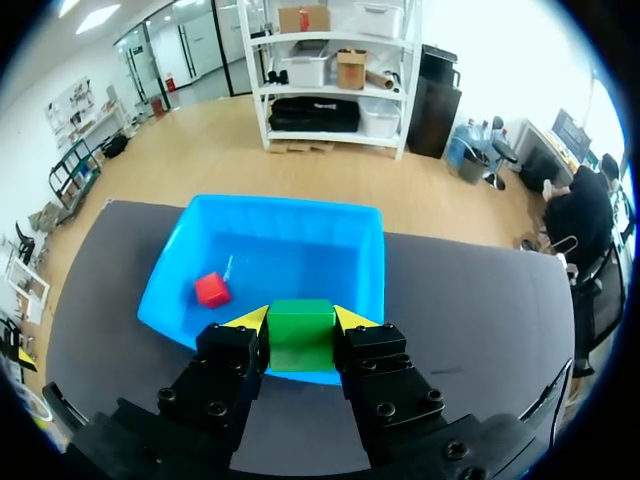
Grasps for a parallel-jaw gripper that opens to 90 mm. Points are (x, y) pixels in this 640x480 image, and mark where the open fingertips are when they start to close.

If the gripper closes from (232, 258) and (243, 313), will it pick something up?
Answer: No

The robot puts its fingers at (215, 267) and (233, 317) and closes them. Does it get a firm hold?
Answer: Yes

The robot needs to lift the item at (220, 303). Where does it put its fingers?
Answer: [[205, 314], [226, 274]]

